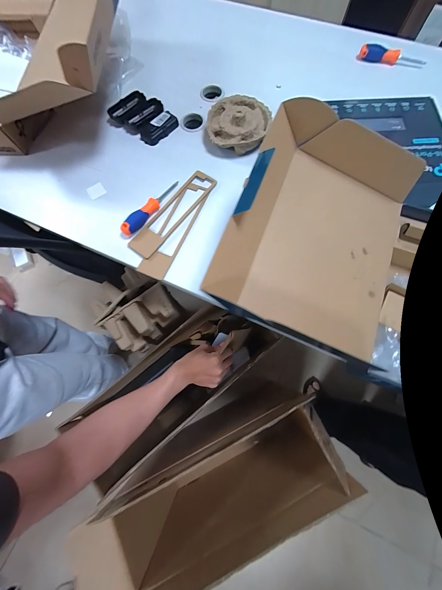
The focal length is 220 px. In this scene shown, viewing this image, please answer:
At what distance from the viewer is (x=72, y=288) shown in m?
1.25

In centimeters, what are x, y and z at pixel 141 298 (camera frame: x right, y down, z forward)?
(-22.6, 1.0, 62.8)

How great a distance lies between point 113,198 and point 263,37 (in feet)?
2.46

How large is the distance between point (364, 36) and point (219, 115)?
0.53m

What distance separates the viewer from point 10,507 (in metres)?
0.22

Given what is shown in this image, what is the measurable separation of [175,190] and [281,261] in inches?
13.64

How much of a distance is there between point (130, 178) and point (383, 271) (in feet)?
1.93

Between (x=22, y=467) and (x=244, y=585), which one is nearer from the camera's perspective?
(x=22, y=467)

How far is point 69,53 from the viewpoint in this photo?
1.229 feet

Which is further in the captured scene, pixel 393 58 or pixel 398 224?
pixel 393 58

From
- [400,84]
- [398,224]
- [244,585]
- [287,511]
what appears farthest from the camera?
[244,585]

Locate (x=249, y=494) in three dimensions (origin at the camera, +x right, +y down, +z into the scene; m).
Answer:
(0.090, 0.633, 0.708)

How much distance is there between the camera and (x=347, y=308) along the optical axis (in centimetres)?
36.1

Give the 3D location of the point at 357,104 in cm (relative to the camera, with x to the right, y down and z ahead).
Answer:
(30.1, -42.2, 49.4)

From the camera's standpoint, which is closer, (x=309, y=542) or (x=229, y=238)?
(x=229, y=238)

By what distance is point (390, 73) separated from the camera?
0.66 m

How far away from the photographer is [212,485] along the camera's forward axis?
880 mm

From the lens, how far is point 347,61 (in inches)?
26.37

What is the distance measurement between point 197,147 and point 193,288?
392 mm

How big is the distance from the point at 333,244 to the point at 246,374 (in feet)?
3.36

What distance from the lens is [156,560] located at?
24.40 inches

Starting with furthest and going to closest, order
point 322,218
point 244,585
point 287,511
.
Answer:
point 244,585 → point 287,511 → point 322,218

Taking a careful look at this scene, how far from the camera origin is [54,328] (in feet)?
2.58
